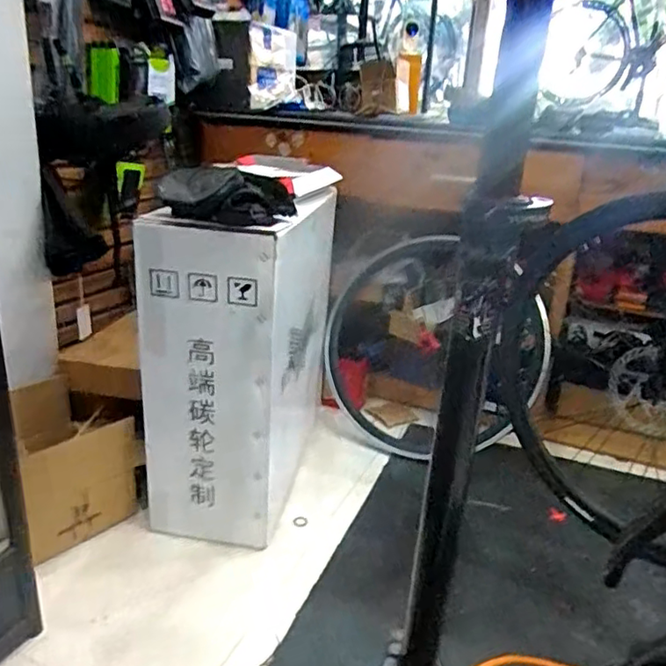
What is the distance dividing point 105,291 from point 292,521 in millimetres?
899

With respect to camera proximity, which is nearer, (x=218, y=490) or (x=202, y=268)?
(x=202, y=268)

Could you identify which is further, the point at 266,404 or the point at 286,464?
the point at 286,464

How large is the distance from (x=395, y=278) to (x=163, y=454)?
3.004 ft

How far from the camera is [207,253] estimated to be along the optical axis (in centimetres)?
110.1

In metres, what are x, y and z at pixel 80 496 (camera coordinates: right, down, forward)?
(-0.533, 0.346, 1.283)

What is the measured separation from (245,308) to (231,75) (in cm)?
111.4

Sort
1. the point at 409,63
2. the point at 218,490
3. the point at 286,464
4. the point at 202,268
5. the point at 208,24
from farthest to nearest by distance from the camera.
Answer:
the point at 409,63 → the point at 208,24 → the point at 286,464 → the point at 218,490 → the point at 202,268

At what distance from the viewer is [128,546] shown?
129.0cm

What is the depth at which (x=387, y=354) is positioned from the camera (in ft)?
6.384

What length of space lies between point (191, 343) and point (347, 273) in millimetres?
850

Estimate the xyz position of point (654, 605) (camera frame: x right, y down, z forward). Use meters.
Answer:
(0.626, 0.532, 1.186)

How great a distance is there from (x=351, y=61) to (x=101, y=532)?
6.275 ft

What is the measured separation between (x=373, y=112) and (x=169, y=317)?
44.60 inches

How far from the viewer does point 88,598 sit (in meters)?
1.171

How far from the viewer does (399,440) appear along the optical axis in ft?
5.890

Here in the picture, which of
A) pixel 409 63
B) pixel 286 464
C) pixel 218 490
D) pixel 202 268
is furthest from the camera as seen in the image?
pixel 409 63

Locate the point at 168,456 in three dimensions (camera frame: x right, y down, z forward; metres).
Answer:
(-0.341, 0.255, 1.258)

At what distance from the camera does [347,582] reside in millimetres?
1229

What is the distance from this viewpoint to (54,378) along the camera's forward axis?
145.2cm

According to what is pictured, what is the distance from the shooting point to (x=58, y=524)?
1.260m

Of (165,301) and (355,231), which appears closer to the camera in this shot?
(165,301)

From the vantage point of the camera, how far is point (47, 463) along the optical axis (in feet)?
3.998
